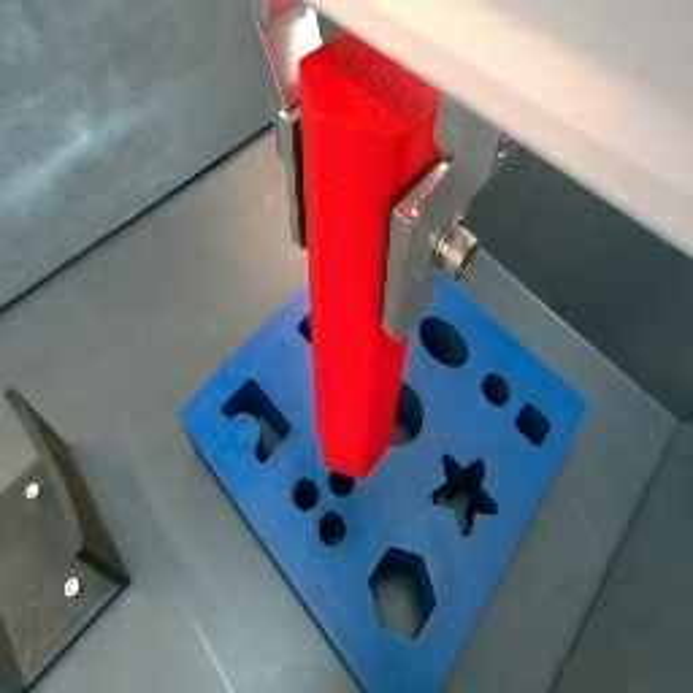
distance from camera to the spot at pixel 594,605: 313 millimetres
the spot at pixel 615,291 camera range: 379 millimetres
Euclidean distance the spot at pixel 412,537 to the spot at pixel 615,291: 259 millimetres
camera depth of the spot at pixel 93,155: 460 millimetres
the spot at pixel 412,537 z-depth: 286 millimetres
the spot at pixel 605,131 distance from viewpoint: 65 millimetres
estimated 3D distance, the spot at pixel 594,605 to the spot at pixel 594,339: 186 millimetres
